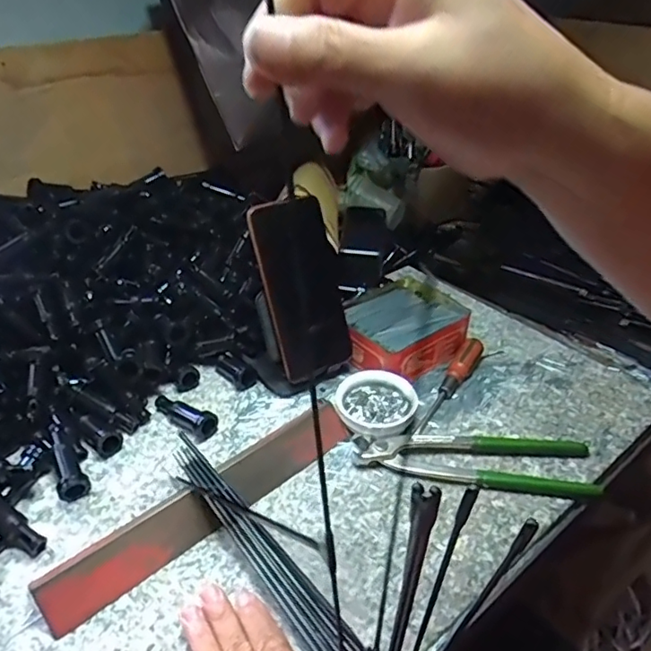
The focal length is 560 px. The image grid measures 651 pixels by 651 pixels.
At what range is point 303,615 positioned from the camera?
0.357 metres

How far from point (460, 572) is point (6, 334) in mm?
448

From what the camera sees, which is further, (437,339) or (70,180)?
(70,180)

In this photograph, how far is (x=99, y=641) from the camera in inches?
14.03

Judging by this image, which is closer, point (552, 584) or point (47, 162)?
point (47, 162)

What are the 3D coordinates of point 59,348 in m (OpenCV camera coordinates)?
(-0.255, 0.022, 0.536)

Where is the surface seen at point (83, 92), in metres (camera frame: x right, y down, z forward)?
(-0.278, -0.268, 0.644)

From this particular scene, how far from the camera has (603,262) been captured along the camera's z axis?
0.853 ft

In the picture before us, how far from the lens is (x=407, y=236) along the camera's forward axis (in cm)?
84.7

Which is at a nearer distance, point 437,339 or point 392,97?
point 392,97

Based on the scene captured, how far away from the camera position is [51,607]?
359mm

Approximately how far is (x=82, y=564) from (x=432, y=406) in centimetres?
31.7

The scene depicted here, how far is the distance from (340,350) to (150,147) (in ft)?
1.170

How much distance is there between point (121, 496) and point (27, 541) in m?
0.072

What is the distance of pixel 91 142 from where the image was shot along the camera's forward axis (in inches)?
26.39

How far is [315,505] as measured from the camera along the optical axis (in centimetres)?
44.2

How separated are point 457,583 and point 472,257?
521 mm

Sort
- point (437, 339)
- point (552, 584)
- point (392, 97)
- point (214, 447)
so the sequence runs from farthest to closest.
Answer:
point (552, 584) → point (437, 339) → point (214, 447) → point (392, 97)

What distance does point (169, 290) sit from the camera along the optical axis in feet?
1.972

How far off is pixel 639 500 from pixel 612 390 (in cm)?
54.9

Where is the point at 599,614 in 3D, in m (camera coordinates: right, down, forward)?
(0.425, 0.449, 0.867)

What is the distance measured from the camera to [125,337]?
0.559 m

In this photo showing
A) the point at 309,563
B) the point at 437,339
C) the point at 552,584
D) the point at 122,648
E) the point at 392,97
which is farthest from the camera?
the point at 552,584
